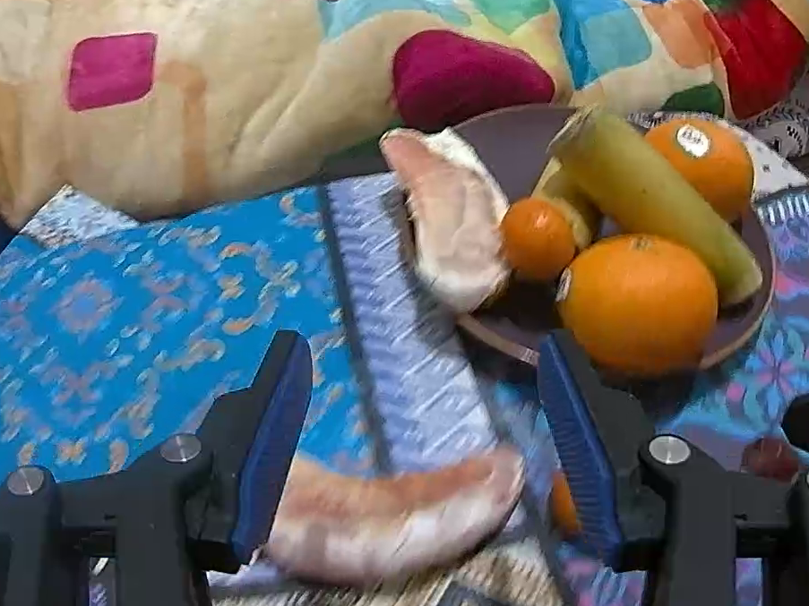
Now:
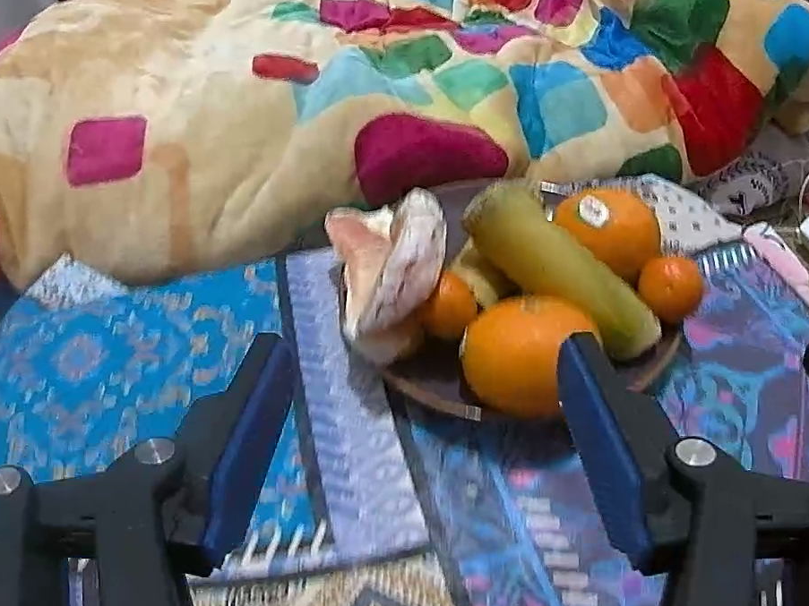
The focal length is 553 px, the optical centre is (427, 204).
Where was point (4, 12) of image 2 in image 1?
out of view
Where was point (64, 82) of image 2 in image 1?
[65, 0]
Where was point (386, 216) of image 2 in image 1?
[448, 137]
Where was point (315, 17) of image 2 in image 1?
out of view
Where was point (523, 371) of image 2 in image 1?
[639, 318]
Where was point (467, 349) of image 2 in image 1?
[571, 292]
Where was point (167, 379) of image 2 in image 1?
[193, 331]
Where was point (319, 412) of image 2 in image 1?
[382, 367]
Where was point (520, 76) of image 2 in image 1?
[561, 1]
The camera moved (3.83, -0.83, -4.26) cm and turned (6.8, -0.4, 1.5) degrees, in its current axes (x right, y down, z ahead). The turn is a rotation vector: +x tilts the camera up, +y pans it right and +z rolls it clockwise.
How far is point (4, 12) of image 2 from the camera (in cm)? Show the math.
In image 1: out of view, so can't triangulate
Depth ≈ 169.4 cm
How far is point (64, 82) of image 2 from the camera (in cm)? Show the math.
In image 1: (65, 0)
Lens distortion: too large to triangulate
Depth ≈ 54.1 cm
